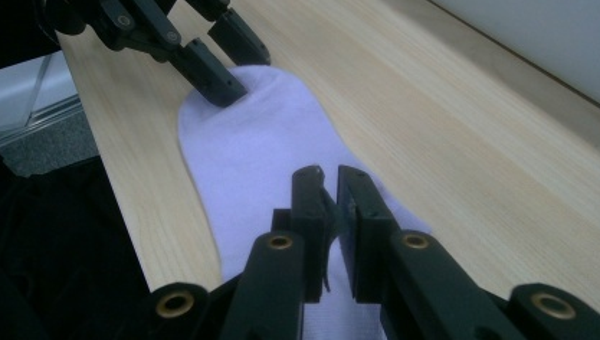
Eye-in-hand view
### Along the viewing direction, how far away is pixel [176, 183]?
Depth: 0.174 meters.

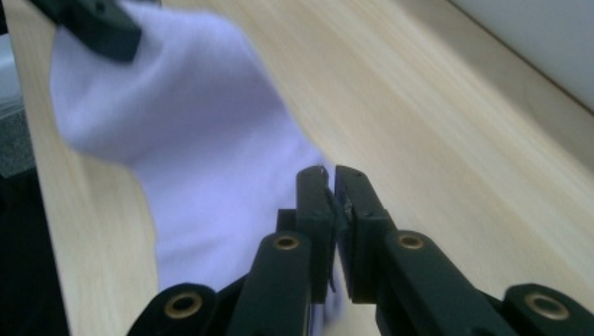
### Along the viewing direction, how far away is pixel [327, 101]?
Depth: 0.179 meters.

